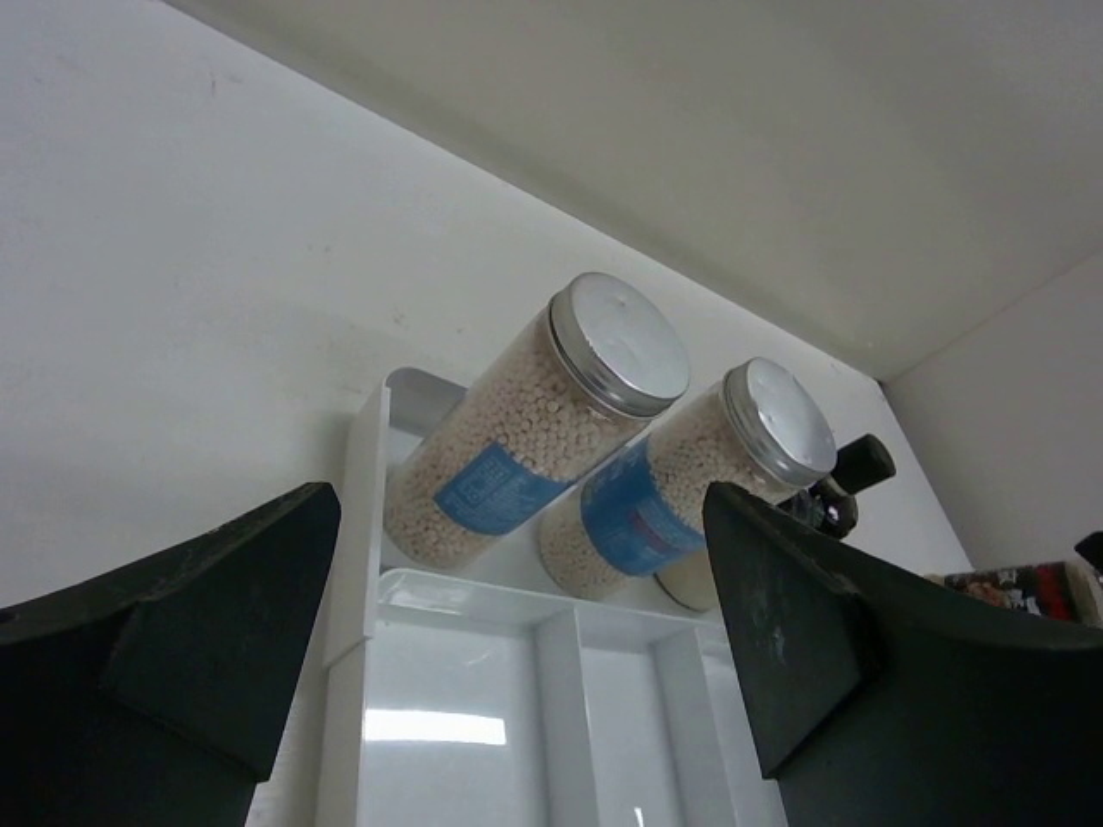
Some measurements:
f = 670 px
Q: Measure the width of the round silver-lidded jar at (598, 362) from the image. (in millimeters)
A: roughly 54 mm
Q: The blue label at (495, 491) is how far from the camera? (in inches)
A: roughly 10.6 in
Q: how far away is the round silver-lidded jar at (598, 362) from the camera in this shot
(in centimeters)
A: roughly 22.2 cm
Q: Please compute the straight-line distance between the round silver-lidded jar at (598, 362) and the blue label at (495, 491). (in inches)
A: roughly 3.0 in
